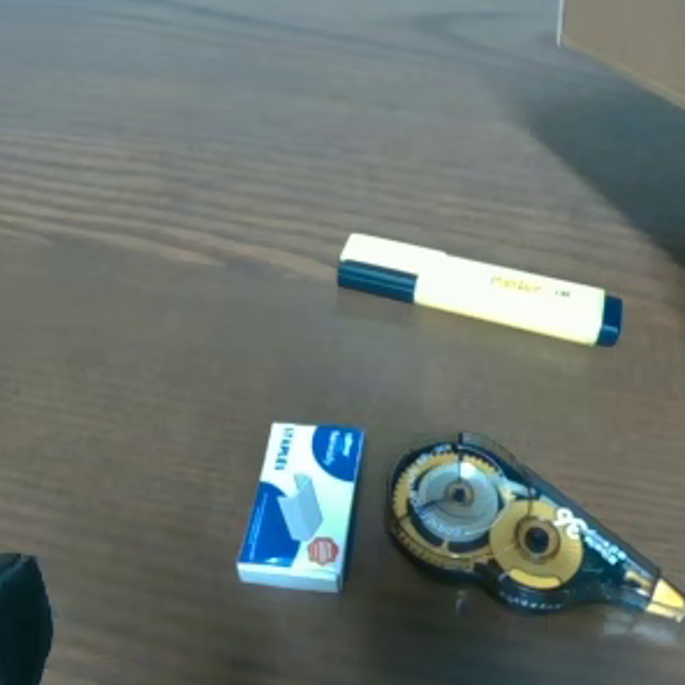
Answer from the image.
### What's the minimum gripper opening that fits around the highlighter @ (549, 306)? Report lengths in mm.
Looks like 23 mm.

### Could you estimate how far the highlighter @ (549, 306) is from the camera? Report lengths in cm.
It's 30.1 cm away.

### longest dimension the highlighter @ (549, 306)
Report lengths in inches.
It's 4.6 in long.

